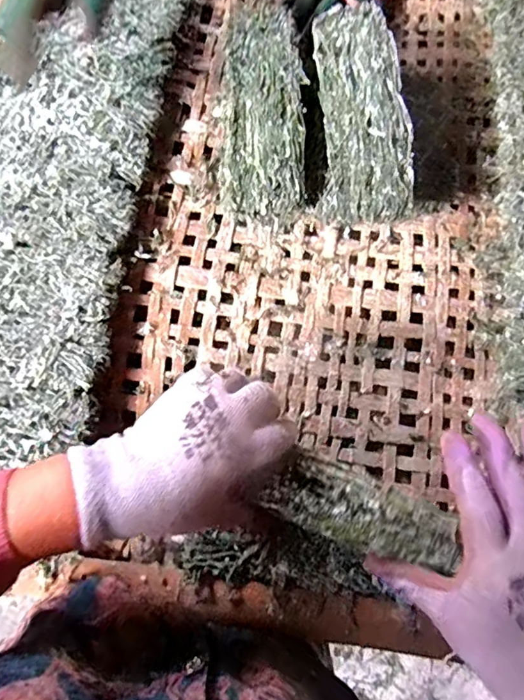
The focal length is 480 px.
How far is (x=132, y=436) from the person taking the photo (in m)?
0.301

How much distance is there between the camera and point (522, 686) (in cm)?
25.9

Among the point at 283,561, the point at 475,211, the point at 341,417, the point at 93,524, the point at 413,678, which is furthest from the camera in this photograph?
the point at 413,678

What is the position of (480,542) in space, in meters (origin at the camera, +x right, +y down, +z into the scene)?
(0.126, 0.111, 0.274)

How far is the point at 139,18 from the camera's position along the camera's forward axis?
0.515 meters

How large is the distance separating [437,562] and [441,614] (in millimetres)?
31

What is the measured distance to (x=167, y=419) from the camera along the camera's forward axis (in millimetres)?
298

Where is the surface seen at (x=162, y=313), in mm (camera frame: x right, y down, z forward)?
(-91, -33, 435)

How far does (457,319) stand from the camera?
43.8 cm

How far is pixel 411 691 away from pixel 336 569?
103.5 cm

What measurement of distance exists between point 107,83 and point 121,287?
0.757ft

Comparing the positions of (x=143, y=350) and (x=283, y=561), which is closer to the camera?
(x=283, y=561)

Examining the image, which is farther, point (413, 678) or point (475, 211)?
point (413, 678)

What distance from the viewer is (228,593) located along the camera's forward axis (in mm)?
380

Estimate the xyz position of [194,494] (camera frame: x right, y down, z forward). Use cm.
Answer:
(-3.9, 8.4, 28.0)

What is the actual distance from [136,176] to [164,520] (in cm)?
32.6

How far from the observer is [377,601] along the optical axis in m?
0.381

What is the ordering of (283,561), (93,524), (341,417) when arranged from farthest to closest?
(341,417) → (283,561) → (93,524)

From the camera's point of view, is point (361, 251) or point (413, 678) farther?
point (413, 678)

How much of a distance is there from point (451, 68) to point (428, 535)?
0.487 m

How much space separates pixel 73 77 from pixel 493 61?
0.446 m

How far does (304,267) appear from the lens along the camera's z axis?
1.489 ft

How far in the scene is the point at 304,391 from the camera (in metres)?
0.429
